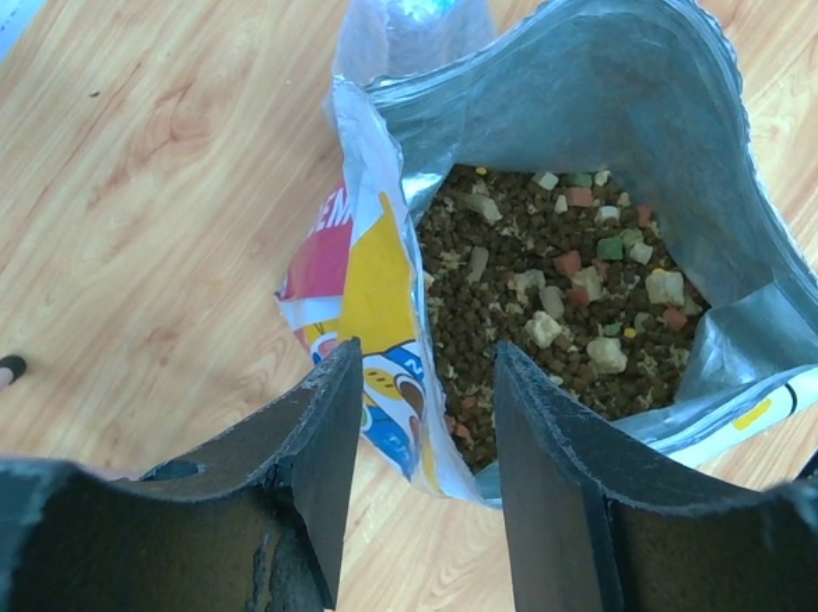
Input: Is the bag at (601, 91) left or right of the robot hand?
Output: right
Input: Distance the end effector must still advance to draw even with the bag at (601, 91)?
Output: ~16.6 cm
